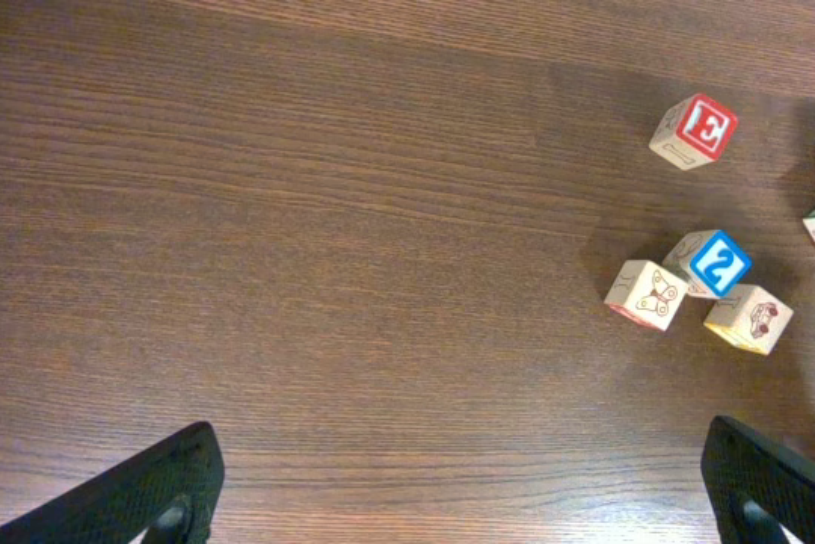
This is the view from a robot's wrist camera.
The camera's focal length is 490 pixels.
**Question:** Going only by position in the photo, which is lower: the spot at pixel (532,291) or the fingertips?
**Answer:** The fingertips

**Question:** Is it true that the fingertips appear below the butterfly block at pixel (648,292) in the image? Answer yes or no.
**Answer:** Yes

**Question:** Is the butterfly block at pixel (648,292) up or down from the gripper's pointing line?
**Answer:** Down

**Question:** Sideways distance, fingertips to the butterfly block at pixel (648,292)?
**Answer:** 4.1 inches to the right

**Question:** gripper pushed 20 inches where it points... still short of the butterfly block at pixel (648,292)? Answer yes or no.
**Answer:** No

